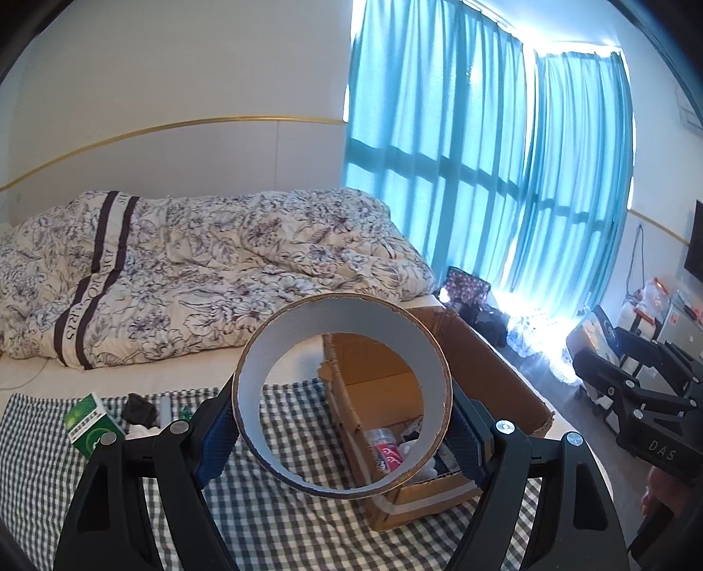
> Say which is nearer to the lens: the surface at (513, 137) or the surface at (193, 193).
The surface at (193, 193).
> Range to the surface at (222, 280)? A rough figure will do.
About 66 centimeters.
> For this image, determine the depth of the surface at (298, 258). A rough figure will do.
About 70 centimeters.
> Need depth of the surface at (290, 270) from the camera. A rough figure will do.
About 69 centimeters.
